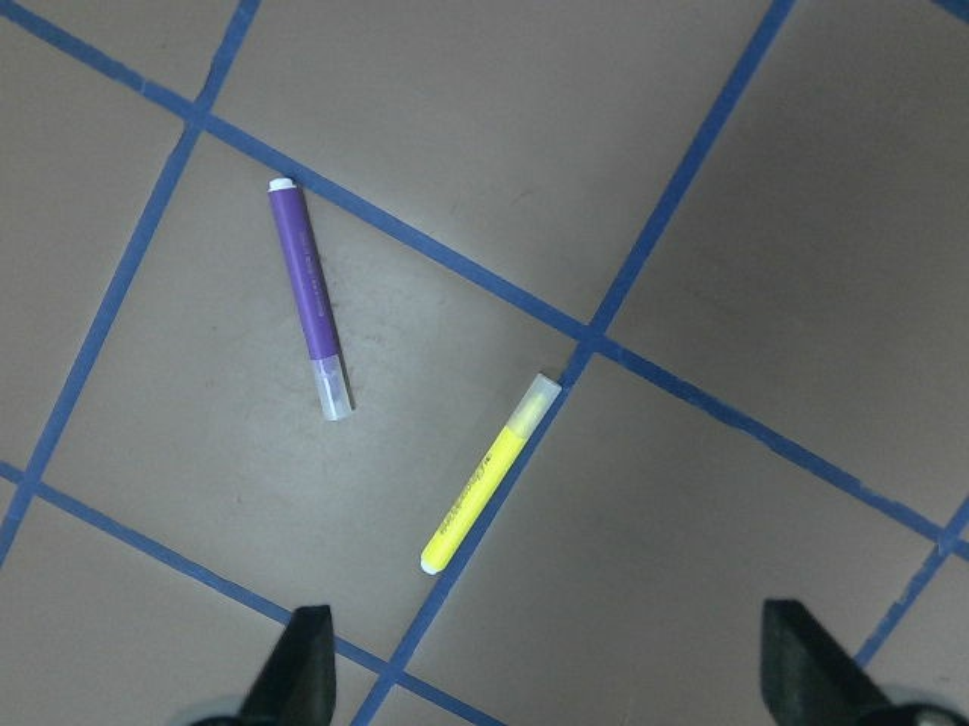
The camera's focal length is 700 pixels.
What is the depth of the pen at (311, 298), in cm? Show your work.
Physical size ≈ 13.3 cm
Endpoints: (281, 179), (342, 418)
Apparent size = √((342 - 281)² + (418 - 179)²) = 247 px
Distance = focal length × physical size / apparent size = 700 × 13.3 / 247 = 37.7 cm
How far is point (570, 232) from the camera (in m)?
0.380
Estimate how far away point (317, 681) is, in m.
0.131
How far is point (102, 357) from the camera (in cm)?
39.9
